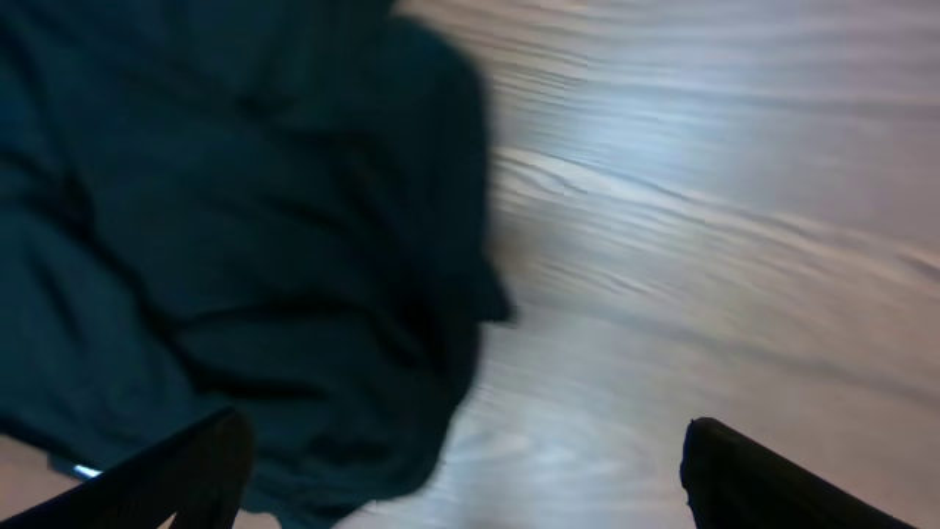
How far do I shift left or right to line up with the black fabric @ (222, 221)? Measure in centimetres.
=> left 13 centimetres
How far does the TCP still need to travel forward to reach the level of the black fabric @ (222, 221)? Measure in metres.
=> approx. 0.17 metres
